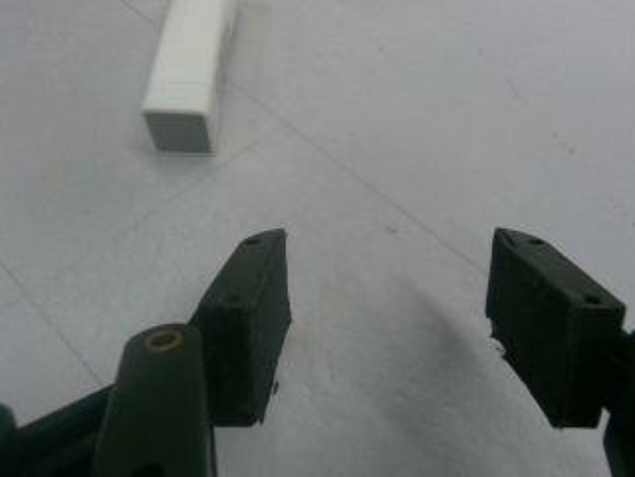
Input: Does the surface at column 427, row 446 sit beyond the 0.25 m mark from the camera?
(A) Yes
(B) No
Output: (B)
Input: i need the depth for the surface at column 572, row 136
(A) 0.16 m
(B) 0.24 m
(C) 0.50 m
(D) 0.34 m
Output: (A)
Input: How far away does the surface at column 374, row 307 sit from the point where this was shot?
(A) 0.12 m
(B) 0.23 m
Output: (A)
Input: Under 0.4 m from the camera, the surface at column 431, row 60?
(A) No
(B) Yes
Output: (B)
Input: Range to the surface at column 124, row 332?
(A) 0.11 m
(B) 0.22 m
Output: (A)
